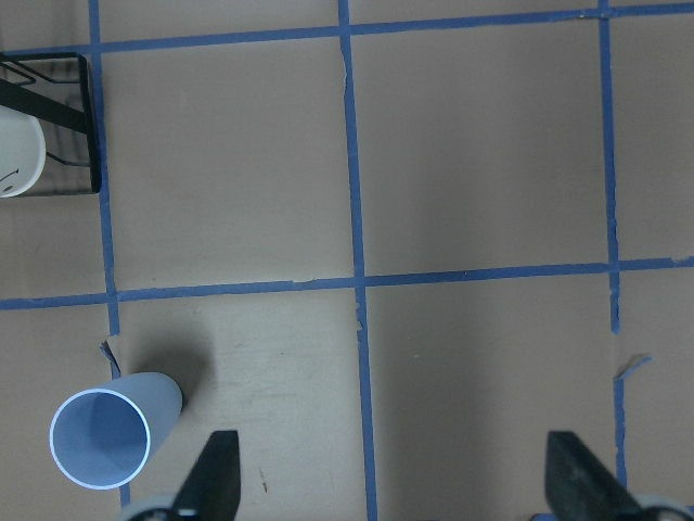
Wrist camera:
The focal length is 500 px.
<question>camera to the surface at (137, 181) distance pls
Use meters. Digits only.</question>
<answer>0.484</answer>
<question>Of the surface at (605, 106) and the surface at (45, 104), which has the smaller depth?</question>
<answer>surface at (45, 104)</answer>
<question>Say the depth of the surface at (240, 26). Use meters. Digits only.</question>
<answer>0.477</answer>
